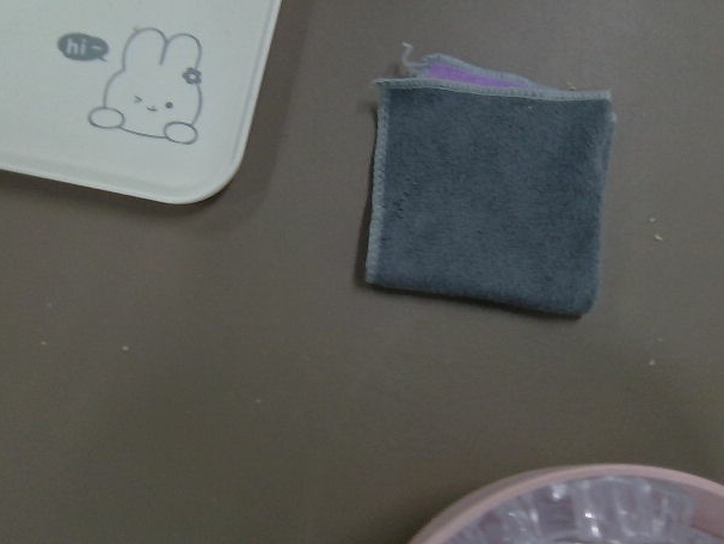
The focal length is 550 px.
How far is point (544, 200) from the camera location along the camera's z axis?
29.8cm

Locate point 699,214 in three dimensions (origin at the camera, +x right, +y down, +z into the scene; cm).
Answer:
(18.9, -3.2, 31.1)

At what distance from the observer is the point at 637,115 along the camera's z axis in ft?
1.043

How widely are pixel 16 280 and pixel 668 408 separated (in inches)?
13.88

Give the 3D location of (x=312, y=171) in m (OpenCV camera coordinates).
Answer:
(-0.027, -0.055, 0.305)

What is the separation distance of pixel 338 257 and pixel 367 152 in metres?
0.062

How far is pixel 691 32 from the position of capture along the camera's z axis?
0.327 metres

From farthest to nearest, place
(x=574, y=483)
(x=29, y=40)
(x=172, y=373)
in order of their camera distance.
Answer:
(x=29, y=40) > (x=172, y=373) > (x=574, y=483)

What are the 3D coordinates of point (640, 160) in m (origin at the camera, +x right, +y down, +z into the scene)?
(0.158, -0.063, 0.314)

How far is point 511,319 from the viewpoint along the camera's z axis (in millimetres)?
298

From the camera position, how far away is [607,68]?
1.055 ft

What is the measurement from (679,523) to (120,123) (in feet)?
1.064

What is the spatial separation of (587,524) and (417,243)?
0.149 metres

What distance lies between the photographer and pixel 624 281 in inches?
11.96

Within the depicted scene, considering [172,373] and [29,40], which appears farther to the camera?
[29,40]

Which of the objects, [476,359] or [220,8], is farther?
[220,8]

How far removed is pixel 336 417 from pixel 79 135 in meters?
0.207

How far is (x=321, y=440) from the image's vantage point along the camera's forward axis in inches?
11.21

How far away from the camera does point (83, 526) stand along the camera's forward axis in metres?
0.273

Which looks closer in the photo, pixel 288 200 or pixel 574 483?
pixel 574 483

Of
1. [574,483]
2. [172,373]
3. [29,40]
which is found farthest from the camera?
[29,40]

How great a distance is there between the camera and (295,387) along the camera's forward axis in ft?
0.945

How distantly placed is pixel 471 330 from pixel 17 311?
240 millimetres
